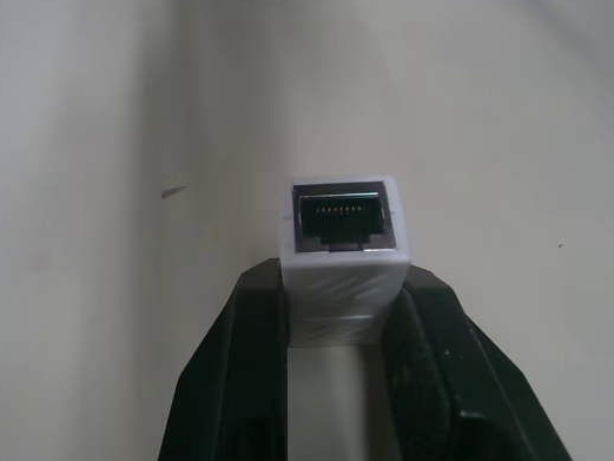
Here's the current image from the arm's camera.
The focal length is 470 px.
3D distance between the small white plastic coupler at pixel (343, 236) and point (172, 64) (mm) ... 104
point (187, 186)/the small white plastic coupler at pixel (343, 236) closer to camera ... small white plastic coupler at pixel (343, 236)
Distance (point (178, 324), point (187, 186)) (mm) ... 39
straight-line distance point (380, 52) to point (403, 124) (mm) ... 34
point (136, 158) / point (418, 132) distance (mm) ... 79
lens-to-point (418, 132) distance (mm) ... 131
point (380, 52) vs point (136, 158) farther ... point (380, 52)
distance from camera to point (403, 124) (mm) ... 134
